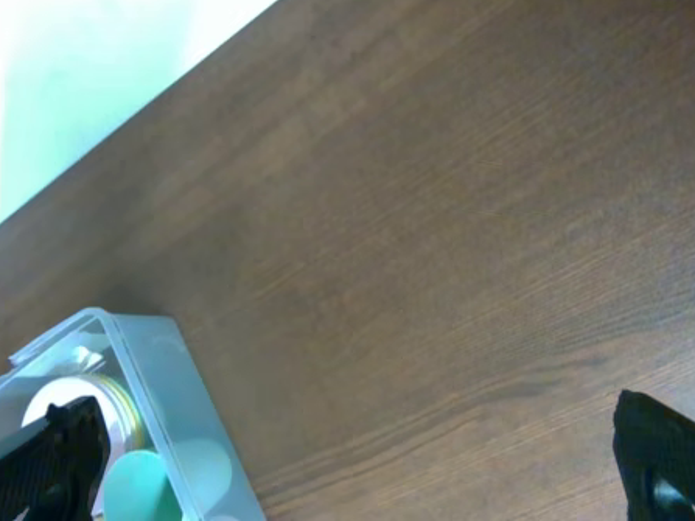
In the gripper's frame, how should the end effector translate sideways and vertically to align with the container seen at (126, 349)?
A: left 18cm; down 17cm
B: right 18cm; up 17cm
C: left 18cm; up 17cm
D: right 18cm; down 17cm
A
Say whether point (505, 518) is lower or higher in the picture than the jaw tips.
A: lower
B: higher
A
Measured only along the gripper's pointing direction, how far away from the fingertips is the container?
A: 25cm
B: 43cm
A
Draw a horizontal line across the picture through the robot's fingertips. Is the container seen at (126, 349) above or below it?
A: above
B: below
A
